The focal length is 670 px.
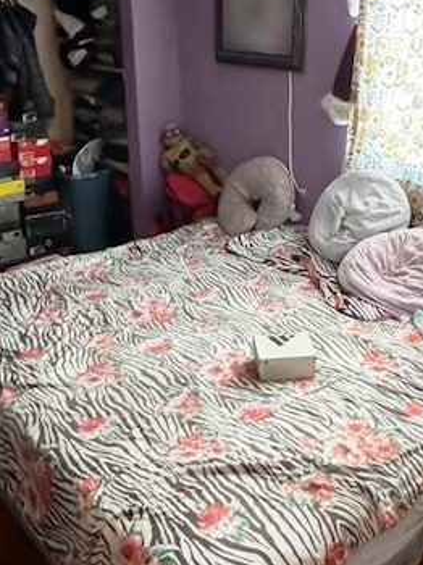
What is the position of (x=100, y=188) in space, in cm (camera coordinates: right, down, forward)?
(-67, -59, 417)

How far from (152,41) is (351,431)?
8.71 feet

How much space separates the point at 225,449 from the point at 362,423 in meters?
0.41

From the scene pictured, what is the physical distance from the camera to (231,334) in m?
2.47

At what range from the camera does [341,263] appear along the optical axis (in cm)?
280

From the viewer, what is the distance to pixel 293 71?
325 cm

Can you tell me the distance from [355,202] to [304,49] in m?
0.85

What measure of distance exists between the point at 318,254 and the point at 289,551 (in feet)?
5.34

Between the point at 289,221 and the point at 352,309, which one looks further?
the point at 289,221

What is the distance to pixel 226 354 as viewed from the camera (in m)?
2.34

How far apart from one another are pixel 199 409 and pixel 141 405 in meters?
0.18

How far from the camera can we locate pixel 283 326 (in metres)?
2.52

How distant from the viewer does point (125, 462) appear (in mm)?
1833

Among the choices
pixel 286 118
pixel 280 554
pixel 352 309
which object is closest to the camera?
pixel 280 554

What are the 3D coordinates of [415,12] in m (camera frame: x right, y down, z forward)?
(0.82, -1.08, 2.59)

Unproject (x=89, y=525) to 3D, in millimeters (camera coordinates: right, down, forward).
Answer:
(-292, 591, 1710)

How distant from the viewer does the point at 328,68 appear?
3.09 meters

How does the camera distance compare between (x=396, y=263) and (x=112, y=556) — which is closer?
(x=112, y=556)

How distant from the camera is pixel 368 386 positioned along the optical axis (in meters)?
2.11

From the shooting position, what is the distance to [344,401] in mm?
2044

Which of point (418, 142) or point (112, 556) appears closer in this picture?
point (112, 556)

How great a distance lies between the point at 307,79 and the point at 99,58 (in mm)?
1394

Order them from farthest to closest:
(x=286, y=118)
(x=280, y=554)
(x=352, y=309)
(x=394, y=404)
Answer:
(x=286, y=118)
(x=352, y=309)
(x=394, y=404)
(x=280, y=554)
